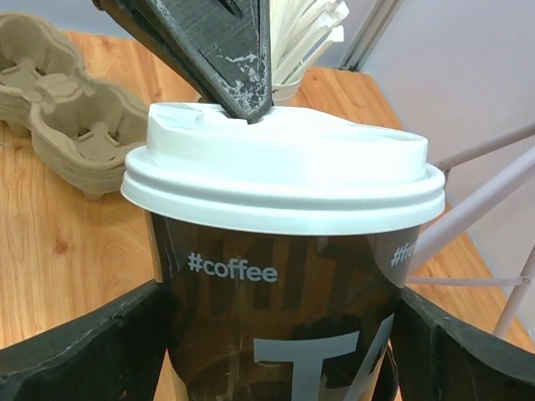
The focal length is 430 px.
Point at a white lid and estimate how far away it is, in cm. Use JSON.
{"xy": [304, 173], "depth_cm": 9.2}
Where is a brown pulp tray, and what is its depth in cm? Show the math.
Pixel: (13, 59)
Endpoints: (14, 132), (81, 54)
Apparent size = √((81 − 14)² + (132 − 54)²) = 103 px
True size ≈ 10.8 cm
Distance = focal length × true size / apparent size = 430 × 10.8 / 103 = 45.1 cm
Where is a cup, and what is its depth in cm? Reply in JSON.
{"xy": [289, 201], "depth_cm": 8.9}
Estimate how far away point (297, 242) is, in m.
0.094
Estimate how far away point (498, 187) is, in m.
0.372
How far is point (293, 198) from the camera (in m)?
0.089
